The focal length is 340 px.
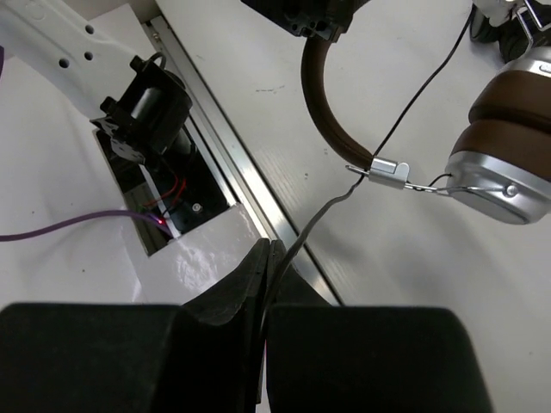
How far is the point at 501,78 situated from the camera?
0.21 meters

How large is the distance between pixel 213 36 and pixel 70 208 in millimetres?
319

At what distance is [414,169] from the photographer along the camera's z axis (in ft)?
1.37

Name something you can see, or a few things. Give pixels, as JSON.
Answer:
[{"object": "thin cable", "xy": [321, 213]}]

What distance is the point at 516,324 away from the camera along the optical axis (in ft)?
1.15

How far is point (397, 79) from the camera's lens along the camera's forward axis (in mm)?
461

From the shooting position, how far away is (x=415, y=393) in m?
0.03

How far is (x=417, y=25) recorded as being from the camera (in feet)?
1.60

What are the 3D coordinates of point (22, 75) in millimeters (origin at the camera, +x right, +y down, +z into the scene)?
(-394, -195, 506)

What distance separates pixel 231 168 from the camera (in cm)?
43.9

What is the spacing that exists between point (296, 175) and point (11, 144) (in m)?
0.40

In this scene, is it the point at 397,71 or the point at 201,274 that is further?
the point at 397,71

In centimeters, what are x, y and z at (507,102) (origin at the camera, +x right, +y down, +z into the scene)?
(13.5, -6.1, 20.0)

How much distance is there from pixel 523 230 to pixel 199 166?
39.4 centimetres

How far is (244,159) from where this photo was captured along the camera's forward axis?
440 millimetres

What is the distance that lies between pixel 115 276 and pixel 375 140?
361mm

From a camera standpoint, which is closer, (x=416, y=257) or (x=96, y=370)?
(x=96, y=370)

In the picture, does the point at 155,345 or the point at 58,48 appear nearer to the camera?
the point at 155,345
